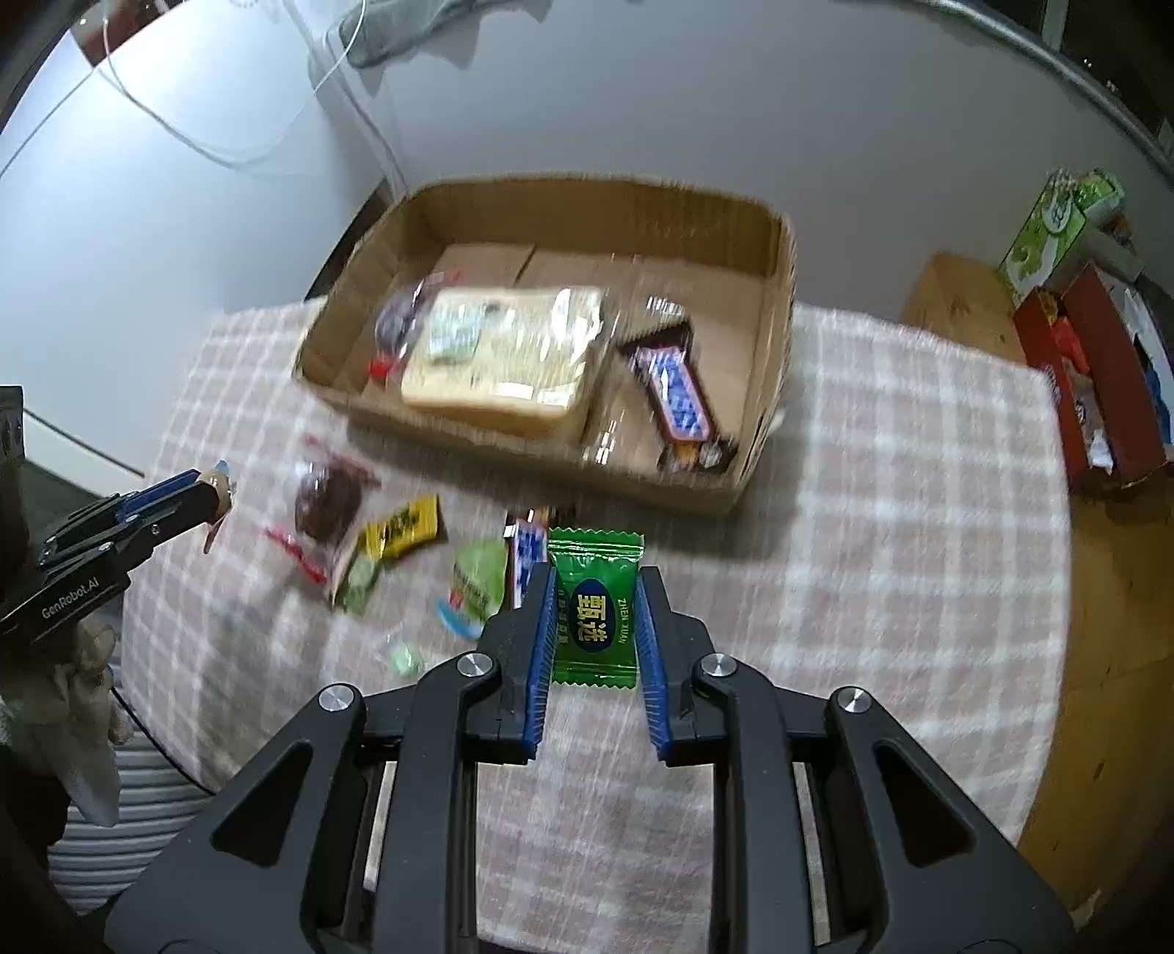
* **the dark blue oval label near <593, 610> width across:** 1.3 centimetres.
* **which farther the dark blue oval label near <593, 610> or the brown cardboard box near <715, 253>:** The brown cardboard box.
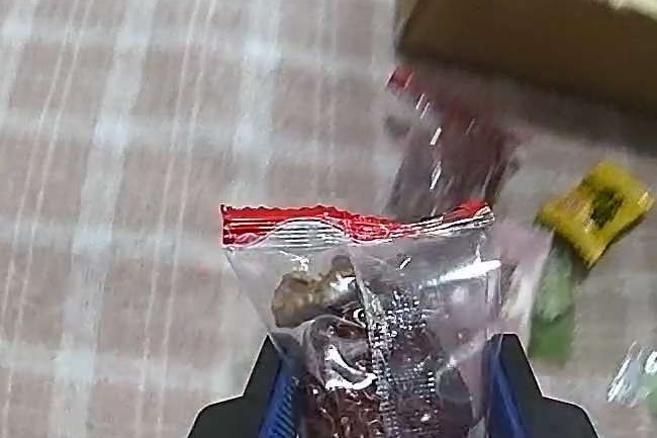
* **the small yellow packet near <608, 200> width across:** 2.5 centimetres.
